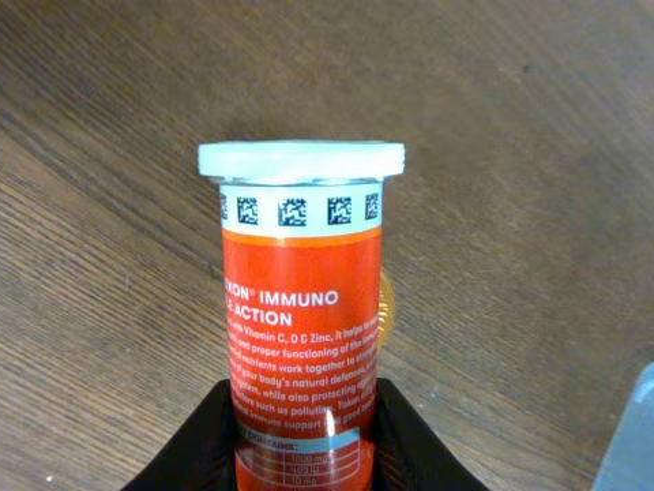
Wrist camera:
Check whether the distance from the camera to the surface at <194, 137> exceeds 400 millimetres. No.
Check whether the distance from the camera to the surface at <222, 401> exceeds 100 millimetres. No.
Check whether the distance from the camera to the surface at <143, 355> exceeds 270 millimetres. No.
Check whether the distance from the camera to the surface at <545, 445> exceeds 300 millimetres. No.
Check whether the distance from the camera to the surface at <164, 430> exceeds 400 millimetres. No.
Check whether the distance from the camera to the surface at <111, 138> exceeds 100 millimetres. Yes.
